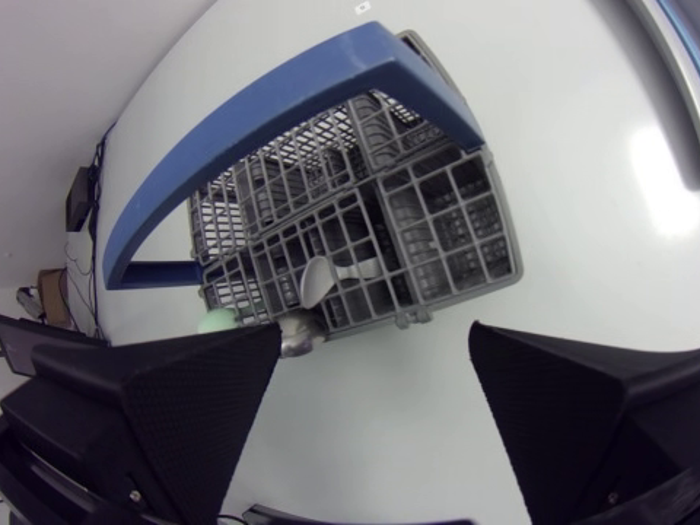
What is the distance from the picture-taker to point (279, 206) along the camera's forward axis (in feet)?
0.661

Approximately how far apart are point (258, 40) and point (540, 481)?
51.2cm

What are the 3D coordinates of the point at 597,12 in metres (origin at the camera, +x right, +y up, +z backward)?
(0.221, 0.228, -0.171)

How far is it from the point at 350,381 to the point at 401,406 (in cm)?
5.9

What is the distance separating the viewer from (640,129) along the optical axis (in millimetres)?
173

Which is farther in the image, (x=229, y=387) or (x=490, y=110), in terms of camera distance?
(x=490, y=110)

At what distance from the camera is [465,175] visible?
0.146 metres

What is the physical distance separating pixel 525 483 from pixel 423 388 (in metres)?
0.222

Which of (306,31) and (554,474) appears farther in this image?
(306,31)

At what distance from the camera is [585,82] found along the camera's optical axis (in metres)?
0.193

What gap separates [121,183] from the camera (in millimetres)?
615

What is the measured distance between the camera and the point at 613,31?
168 mm

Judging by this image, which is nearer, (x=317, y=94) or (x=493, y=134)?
(x=317, y=94)

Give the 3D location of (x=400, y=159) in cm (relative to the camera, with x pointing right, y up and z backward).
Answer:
(2.5, 5.1, -15.8)

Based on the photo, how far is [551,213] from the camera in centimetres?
22.3

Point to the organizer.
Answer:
(699, 102)

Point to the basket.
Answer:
(444, 235)

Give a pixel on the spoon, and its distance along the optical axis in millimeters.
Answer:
[321,277], 186 millimeters

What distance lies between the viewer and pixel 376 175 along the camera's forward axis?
16.5cm

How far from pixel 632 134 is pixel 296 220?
0.876 feet
